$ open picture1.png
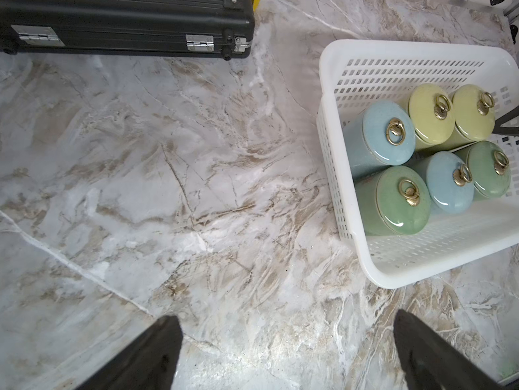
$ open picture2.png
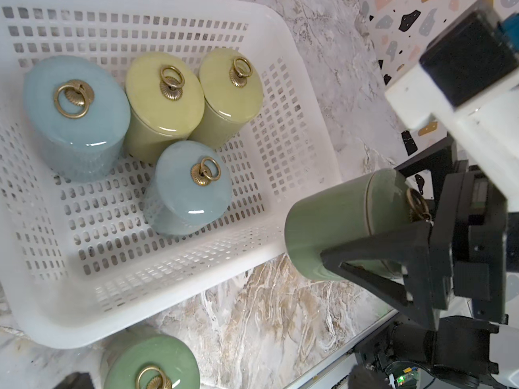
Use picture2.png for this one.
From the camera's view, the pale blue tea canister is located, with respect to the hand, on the left.
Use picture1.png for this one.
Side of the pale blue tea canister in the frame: right.
